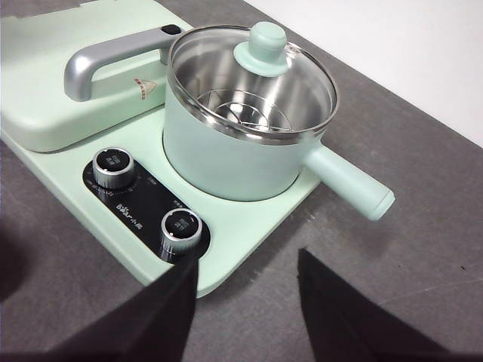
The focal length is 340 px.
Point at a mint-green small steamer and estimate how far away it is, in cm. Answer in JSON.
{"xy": [242, 154], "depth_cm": 27.6}
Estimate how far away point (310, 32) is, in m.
0.694
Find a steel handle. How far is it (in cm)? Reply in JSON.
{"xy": [113, 50], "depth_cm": 30.6}
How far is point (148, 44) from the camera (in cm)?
32.9
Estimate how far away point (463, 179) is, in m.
0.530
